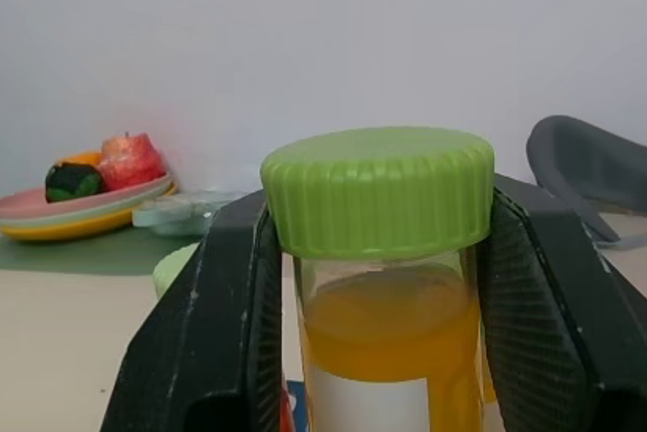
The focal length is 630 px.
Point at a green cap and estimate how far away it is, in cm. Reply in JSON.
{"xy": [367, 193], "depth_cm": 7.5}
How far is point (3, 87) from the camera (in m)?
0.857
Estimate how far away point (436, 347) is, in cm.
8.4
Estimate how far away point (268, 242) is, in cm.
8.0
